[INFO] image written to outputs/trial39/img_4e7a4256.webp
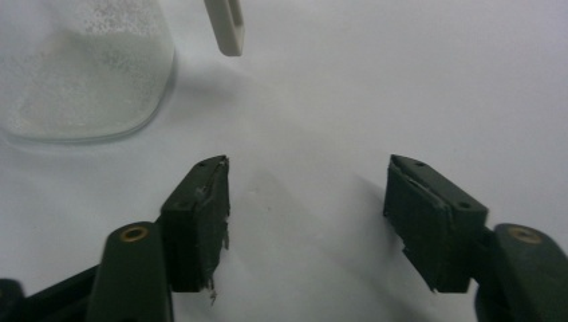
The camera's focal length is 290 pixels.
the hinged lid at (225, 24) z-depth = 10.6 centimeters.
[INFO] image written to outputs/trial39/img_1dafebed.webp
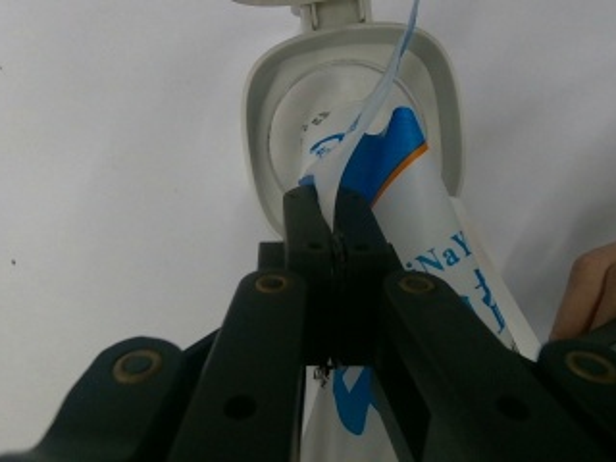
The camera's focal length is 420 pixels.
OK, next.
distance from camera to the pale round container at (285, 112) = 15.5 centimeters.
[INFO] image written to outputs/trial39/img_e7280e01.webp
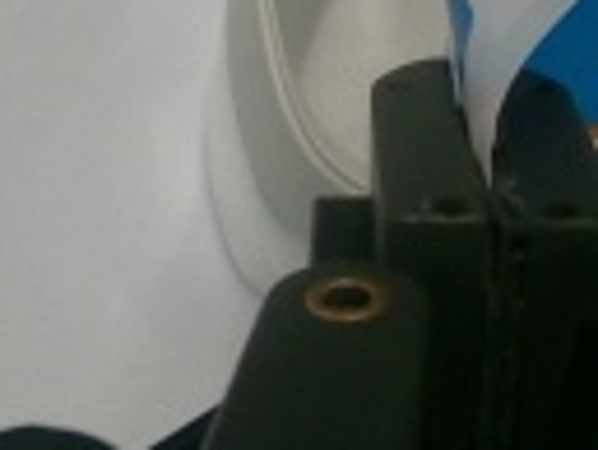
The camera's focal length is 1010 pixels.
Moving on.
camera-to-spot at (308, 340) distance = 7.5 centimeters.
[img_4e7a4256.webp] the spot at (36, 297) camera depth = 5.6 centimeters.
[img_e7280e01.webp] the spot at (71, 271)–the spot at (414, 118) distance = 15.6 centimeters.
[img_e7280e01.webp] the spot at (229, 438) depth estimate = 6.5 centimeters.
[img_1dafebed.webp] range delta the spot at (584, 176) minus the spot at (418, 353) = 19.1 centimeters.
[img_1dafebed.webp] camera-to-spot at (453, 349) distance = 6.2 centimeters.
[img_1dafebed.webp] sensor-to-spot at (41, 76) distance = 23.0 centimeters.
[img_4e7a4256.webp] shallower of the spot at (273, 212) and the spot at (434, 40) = The spot at (273, 212).
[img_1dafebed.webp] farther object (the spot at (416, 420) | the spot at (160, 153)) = The spot at (160, 153).
